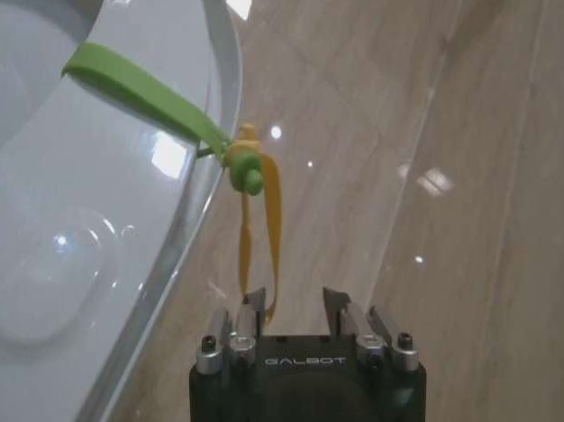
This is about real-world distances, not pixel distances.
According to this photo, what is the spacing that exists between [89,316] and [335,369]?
0.333ft

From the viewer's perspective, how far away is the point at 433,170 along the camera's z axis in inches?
23.11

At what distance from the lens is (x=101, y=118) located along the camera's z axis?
0.496ft

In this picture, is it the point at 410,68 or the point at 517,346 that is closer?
the point at 517,346

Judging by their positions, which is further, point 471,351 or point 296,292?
point 296,292

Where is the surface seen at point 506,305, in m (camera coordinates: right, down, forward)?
(0.254, 0.080, 0.325)

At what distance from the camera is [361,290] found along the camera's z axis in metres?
0.580

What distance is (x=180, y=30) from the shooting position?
199 millimetres

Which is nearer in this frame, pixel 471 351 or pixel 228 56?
pixel 228 56

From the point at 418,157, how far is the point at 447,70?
21.6 cm

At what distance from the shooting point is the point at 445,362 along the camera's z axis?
36.3 centimetres

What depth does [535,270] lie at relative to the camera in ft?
1.031

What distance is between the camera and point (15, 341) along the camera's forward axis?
0.351 ft

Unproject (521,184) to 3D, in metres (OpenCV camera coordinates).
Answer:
(0.317, -0.027, 0.383)

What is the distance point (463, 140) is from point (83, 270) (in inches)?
23.84

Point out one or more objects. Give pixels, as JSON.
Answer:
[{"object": "yellow strap", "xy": [263, 228]}]

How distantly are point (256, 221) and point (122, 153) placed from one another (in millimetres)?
424

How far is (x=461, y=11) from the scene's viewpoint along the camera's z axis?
813 mm
